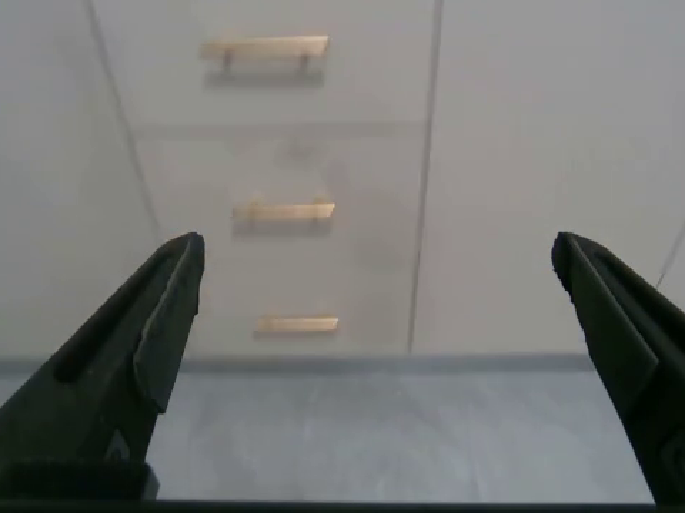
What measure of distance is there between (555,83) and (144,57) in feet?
1.73

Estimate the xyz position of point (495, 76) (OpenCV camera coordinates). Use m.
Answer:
(0.199, -0.234, 0.604)

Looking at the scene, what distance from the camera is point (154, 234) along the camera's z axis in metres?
0.74

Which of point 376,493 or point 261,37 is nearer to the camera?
point 261,37

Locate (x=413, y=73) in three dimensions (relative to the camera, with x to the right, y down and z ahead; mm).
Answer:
(91, -235, 599)

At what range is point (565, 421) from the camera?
0.91m

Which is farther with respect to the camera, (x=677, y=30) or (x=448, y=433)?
(x=448, y=433)

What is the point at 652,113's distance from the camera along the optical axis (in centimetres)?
64.0

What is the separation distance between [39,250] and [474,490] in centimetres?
84.2

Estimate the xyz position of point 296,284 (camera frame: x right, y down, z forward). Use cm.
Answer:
(-7.9, 4.8, 80.8)

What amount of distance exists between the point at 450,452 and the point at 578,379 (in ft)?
1.11

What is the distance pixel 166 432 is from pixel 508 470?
0.65 m

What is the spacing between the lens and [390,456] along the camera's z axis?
0.86m

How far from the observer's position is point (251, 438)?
2.951ft

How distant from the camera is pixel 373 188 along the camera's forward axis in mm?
701

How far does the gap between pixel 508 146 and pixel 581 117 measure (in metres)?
0.10

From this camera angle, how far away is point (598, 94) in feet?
2.04

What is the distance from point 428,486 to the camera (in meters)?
0.82

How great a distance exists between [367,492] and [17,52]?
0.83 metres

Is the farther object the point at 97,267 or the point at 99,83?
the point at 97,267

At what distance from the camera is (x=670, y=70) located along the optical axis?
0.60 metres
